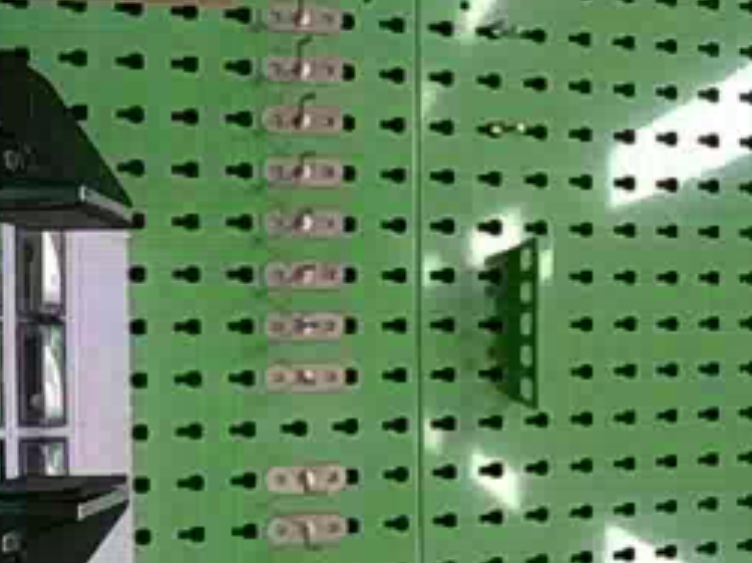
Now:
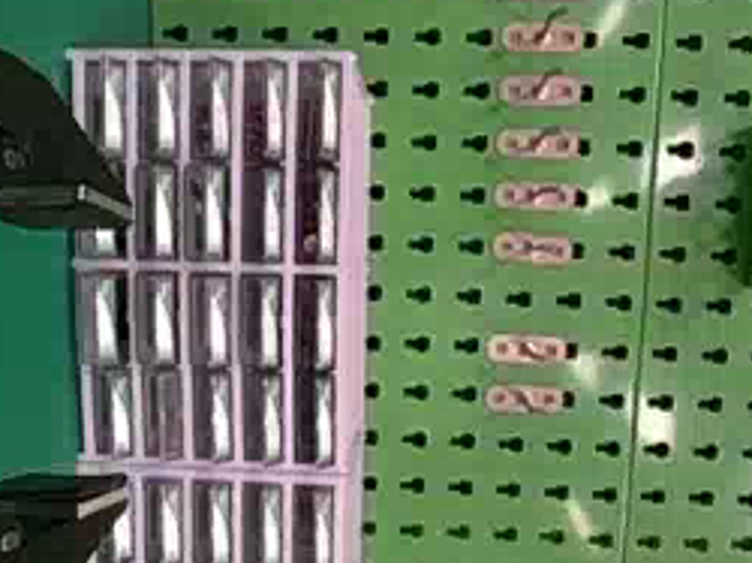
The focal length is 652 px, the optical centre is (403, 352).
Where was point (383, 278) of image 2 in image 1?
[147, 416]
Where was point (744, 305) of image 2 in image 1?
[513, 419]
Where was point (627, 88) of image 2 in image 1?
[387, 220]
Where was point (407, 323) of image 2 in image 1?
[178, 460]
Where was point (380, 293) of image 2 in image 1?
[146, 432]
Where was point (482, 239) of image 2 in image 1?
[253, 370]
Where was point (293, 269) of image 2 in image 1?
[14, 433]
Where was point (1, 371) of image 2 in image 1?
out of view
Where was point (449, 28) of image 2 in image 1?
[207, 160]
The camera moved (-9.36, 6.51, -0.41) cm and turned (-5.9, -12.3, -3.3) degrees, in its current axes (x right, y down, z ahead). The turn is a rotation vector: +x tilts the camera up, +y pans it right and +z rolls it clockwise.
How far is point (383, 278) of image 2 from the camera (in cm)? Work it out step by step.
Same point in image 1: (147, 416)
Lens distortion: small
With the camera's turn undone = (147, 416) rotated by (5.9, 12.3, 3.3) degrees = (298, 337)
Disparity in x = 298 - 383 = -85 px
Pixels from centre = 298 - 403 = -105 px
Depth = (focal length * move right - pixels from centre * move ahead) / disparity = (652 * (-9.36) - (-105) * (-0.41)) / (-85) = (-6102.72 - 43.05) / (-85) = -6145.77 / (-85) = 72.3 cm
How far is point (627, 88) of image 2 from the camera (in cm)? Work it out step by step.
Same point in image 1: (387, 220)
Lens distortion: small
With the camera's turn undone = (387, 220) rotated by (5.9, 12.3, 3.3) degrees = (540, 148)
Disparity in x = 540 - 627 = -87 px
Pixels from centre = 540 - 403 = 137 px
Depth = (focal length * move right - pixels from centre * move ahead) / disparity = (652 * (-9.36) - 137 * (-0.41)) / (-87) = (-6102.72 - (-56.17)) / (-87) = -6046.55 / (-87) = 69.5 cm
